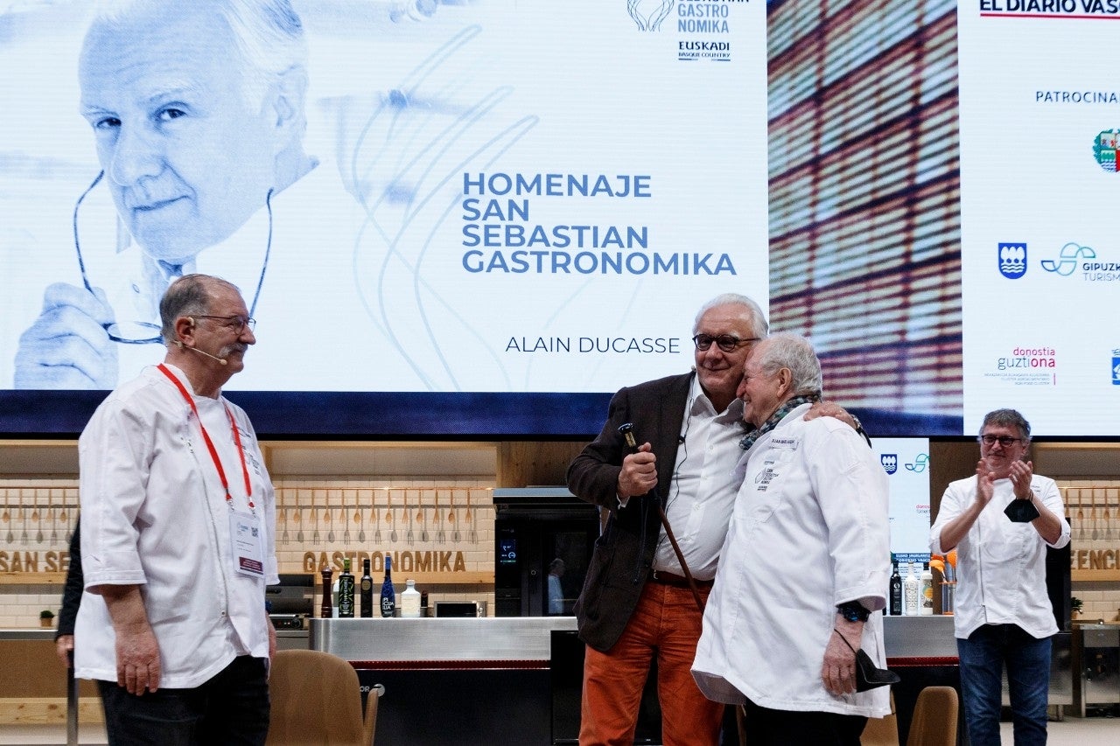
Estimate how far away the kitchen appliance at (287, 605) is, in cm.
658.2
